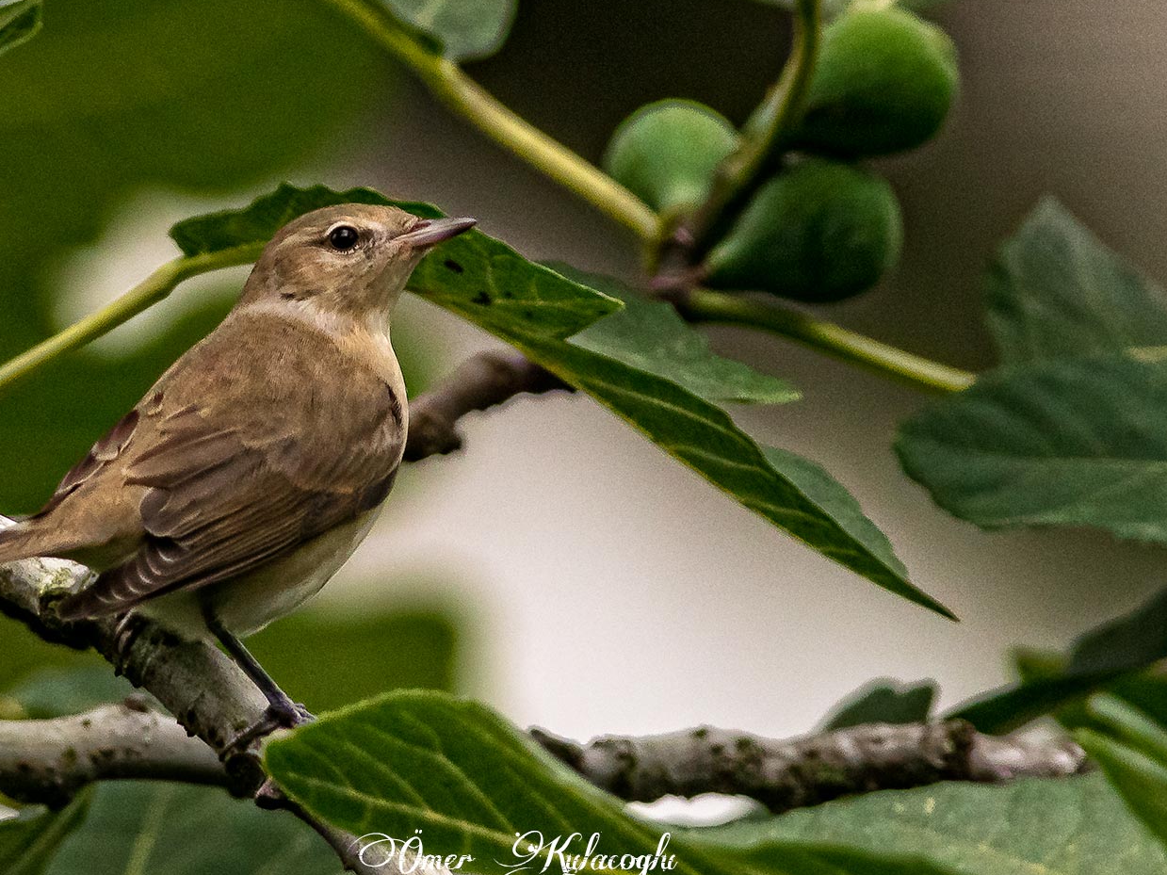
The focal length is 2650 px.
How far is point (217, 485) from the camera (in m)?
0.562
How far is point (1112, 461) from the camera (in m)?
0.554
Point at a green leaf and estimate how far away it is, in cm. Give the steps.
Location: (594, 375)
Edge pixels: (268, 196), (947, 614)
Apparent span = sqrt((947 - 268)^2 + (614 - 196)^2) = 797 px
Actual span ≈ 14.5 cm
Distance from the camera = focal length * actual span / apparent span = 2650 * 14.5 / 797 = 48.2 cm
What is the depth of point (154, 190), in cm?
67.9
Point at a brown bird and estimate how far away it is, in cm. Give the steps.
Location: (247, 444)
Edge pixels: (89, 617), (431, 221)
Apparent span = sqrt((431 - 89)^2 + (617 - 221)^2) = 523 px
Actual span ≈ 11.4 cm
Distance from the camera = focal length * actual span / apparent span = 2650 * 11.4 / 523 = 57.8 cm
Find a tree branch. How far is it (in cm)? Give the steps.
Location: (807, 764)
Edge pixels: (558, 758), (1078, 758)
Apparent span = 1078 - 558 = 520 px
Actual span ≈ 10.4 cm
Distance from the camera = focal length * actual span / apparent span = 2650 * 10.4 / 520 = 53.0 cm
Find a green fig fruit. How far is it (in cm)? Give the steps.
Location: (811, 235)
Edge pixels: (706, 267), (899, 208)
Apparent span = sqrt((899 - 706)^2 + (267 - 208)^2) = 202 px
Actual span ≈ 4.2 cm
Distance from the camera = focal length * actual span / apparent span = 2650 * 4.2 / 202 = 55.1 cm
